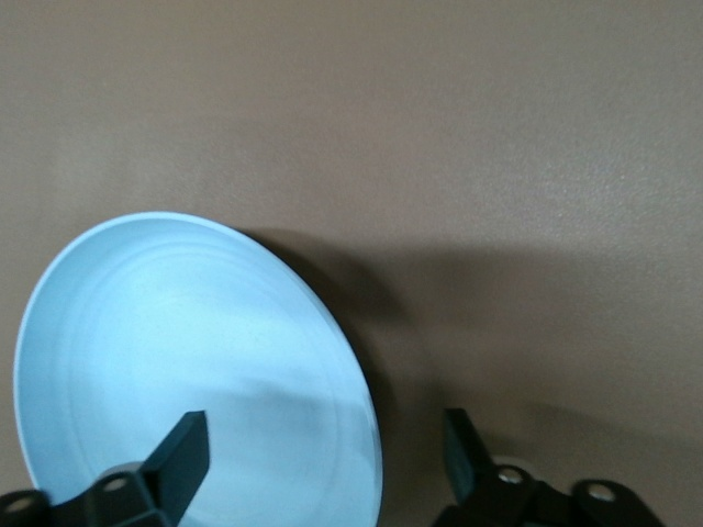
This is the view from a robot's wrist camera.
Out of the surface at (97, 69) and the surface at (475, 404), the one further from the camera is the surface at (97, 69).
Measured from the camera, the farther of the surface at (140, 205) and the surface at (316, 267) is the surface at (140, 205).
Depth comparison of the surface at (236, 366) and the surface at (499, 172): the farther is the surface at (236, 366).
